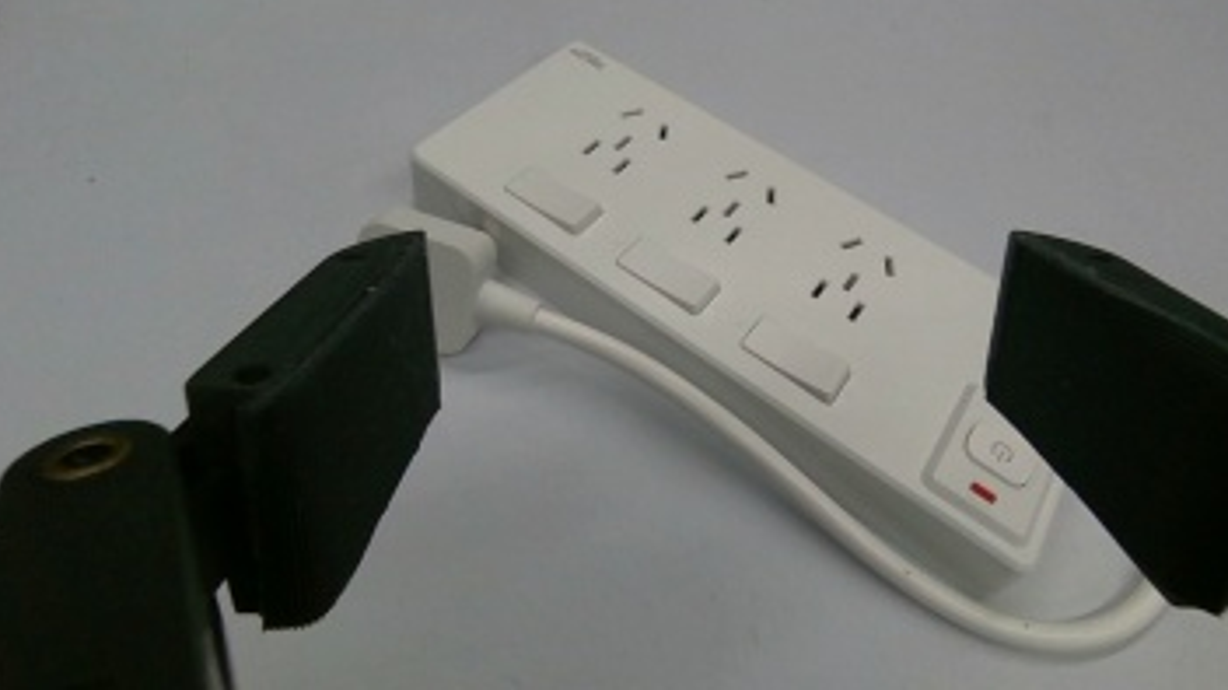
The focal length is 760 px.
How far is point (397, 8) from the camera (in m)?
0.324
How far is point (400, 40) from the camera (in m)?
0.311
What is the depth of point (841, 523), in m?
0.199
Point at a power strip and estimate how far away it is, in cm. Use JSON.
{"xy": [666, 229], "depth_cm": 23.6}
